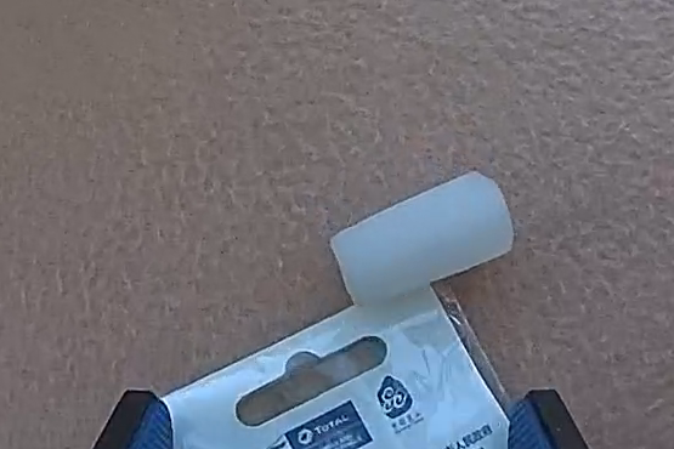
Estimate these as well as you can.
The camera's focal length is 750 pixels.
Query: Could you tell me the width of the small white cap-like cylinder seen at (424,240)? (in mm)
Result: It measures about 15 mm.
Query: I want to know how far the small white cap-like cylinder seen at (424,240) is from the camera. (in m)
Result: Looks like 0.129 m.
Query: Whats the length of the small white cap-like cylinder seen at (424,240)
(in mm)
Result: About 31 mm, I think.
